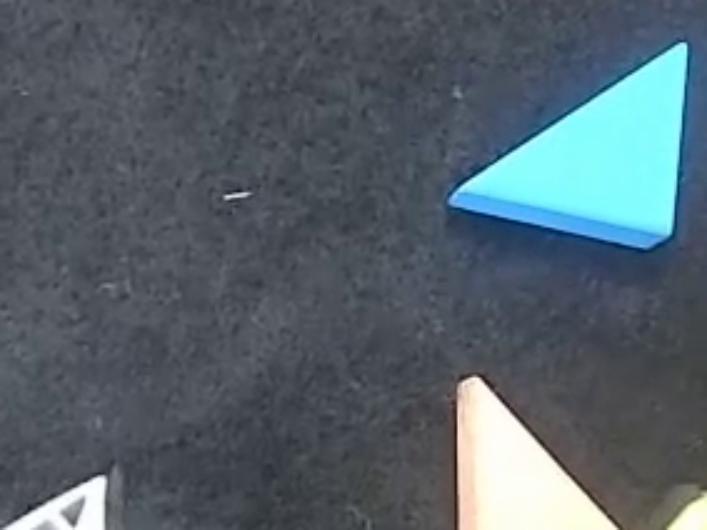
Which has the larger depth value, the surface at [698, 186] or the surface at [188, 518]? the surface at [698, 186]
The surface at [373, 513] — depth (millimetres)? 169 mm
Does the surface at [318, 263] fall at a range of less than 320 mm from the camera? yes
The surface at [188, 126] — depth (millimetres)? 177 mm
